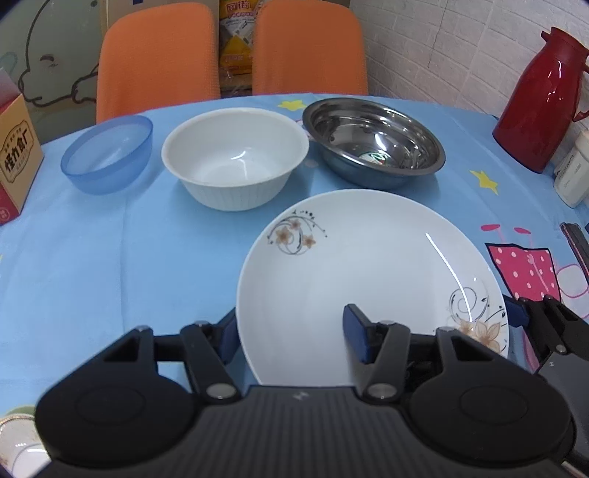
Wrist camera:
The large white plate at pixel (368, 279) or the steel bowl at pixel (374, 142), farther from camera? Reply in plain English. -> The steel bowl is farther.
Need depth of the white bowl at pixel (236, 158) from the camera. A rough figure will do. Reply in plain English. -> It's 25 centimetres away.
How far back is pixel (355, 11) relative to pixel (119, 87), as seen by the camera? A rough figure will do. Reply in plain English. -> By about 34 centimetres.
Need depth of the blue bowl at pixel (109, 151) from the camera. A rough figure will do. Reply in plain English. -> That's 23 centimetres.
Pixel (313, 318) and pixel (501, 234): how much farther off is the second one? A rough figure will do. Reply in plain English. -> 8 centimetres behind.
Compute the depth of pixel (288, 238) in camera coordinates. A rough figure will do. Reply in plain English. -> Depth: 18 centimetres.
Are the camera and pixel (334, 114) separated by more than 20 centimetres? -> Yes.
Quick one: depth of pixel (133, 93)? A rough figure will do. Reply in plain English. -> Around 57 centimetres.
